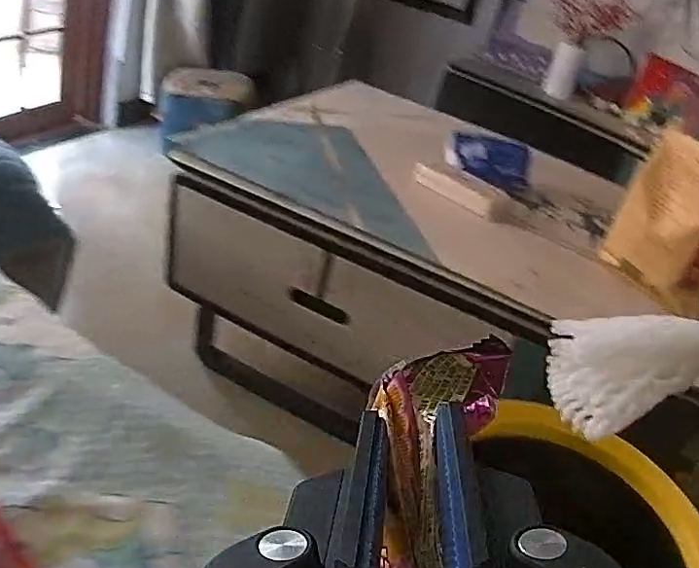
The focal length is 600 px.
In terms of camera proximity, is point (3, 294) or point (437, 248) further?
point (437, 248)

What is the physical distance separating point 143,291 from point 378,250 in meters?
0.75

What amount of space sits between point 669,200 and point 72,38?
191.1 centimetres

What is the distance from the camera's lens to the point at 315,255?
892 millimetres

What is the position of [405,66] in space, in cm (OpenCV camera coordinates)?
(23.0, -93.4, 245.1)

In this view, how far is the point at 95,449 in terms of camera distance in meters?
0.28

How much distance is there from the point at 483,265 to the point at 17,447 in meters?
0.68

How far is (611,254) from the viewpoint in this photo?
2.968ft

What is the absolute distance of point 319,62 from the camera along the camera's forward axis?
227.6 cm

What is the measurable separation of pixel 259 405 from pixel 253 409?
0.02 m

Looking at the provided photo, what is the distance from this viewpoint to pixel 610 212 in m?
1.12

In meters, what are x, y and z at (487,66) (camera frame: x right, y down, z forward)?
(0.494, -0.800, 2.056)

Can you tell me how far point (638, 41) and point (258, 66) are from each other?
1.46 meters

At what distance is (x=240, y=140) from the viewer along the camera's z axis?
1.01m

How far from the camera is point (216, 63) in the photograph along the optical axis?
202.6 cm

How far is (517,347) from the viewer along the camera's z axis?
2.608 feet

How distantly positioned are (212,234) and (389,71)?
5.869 ft

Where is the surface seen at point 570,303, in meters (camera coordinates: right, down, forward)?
(0.306, 0.027, 0.794)

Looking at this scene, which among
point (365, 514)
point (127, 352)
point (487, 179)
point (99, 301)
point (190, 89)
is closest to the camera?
point (365, 514)

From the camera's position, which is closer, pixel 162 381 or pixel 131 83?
pixel 162 381

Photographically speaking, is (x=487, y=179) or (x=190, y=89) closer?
(x=487, y=179)

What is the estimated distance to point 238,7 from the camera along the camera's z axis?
2016 mm

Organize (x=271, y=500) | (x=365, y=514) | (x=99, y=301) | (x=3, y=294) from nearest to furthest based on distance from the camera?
(x=365, y=514)
(x=271, y=500)
(x=3, y=294)
(x=99, y=301)
